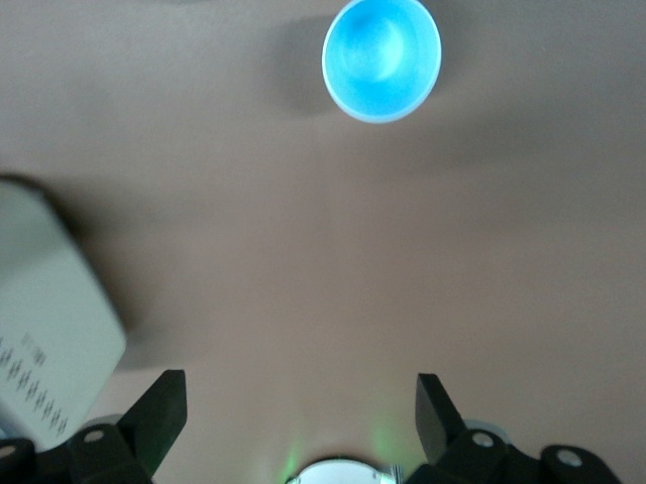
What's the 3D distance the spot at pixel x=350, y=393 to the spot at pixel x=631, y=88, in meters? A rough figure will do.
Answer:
~0.47 m
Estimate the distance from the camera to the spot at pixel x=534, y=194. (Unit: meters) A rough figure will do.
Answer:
~0.39 m
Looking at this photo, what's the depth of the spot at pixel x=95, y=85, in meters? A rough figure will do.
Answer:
~0.34 m
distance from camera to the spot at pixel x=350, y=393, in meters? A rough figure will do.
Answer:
~0.55 m
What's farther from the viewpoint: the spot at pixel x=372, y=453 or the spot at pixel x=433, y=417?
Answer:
The spot at pixel x=372, y=453
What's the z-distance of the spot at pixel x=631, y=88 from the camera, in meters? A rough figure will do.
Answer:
~0.34 m
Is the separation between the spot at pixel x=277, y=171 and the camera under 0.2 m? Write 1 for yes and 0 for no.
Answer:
0
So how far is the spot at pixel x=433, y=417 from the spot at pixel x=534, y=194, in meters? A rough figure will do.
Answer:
~0.34 m
